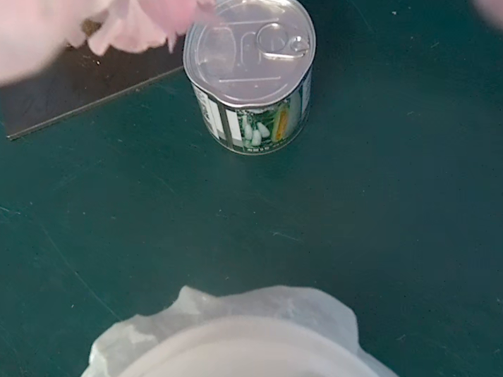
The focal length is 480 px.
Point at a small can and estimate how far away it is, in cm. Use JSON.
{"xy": [249, 51], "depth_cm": 27.9}
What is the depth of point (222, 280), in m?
0.302
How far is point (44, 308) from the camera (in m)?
0.306
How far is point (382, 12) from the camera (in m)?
0.349
